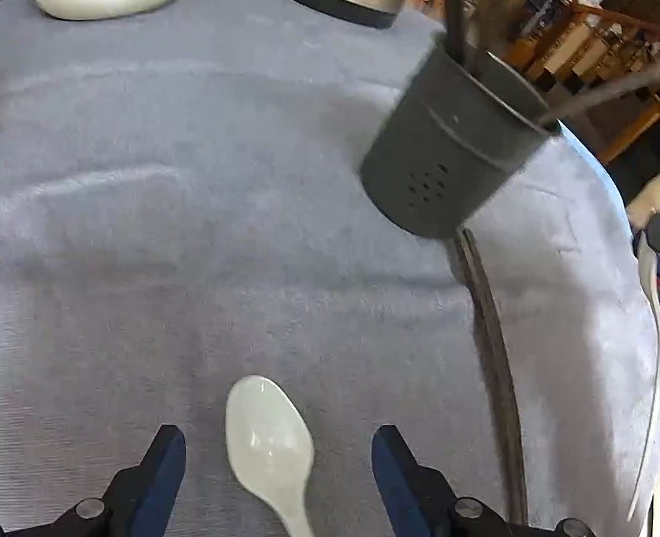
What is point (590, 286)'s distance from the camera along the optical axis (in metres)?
0.307

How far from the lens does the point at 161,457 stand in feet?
0.284

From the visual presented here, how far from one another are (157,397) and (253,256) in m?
0.078

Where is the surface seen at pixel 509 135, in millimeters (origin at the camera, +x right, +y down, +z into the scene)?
(82, -62, 156)

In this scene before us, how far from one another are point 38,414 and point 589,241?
471 millimetres

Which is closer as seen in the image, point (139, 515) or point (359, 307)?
point (139, 515)

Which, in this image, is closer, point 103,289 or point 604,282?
point 103,289

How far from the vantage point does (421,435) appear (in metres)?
0.165

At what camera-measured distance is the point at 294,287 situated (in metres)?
0.178

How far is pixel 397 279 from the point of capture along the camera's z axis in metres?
0.206

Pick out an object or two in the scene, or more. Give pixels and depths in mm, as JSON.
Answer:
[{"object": "grey cloth-covered table", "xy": [163, 254], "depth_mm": 161}, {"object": "dark grey perforated utensil holder", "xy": [450, 160], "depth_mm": 178}, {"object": "white plastic spoon", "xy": [277, 461], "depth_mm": 133}]

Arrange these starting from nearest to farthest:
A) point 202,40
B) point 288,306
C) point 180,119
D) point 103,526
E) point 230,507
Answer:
point 103,526 → point 230,507 → point 288,306 → point 180,119 → point 202,40

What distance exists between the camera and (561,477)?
0.620ft

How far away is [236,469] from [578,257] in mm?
350

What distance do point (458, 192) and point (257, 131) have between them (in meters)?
0.122

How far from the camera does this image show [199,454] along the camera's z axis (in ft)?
0.411

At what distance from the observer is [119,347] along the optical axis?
133 millimetres

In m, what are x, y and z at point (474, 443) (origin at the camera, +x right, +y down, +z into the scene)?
(0.076, 0.085, 0.174)
